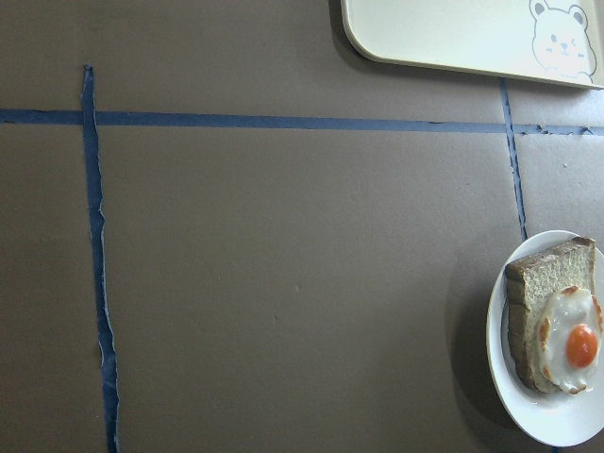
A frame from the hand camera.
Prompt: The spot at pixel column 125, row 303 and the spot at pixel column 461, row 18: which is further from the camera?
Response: Probably the spot at pixel column 461, row 18.

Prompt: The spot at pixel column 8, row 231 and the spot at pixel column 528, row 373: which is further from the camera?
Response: Probably the spot at pixel column 528, row 373.

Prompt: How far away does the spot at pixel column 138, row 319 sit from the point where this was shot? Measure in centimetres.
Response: The spot at pixel column 138, row 319 sits about 30.2 cm away.

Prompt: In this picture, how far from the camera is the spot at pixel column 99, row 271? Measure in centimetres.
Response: Close to 29.5 cm.

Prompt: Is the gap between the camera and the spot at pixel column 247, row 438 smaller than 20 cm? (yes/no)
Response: No.

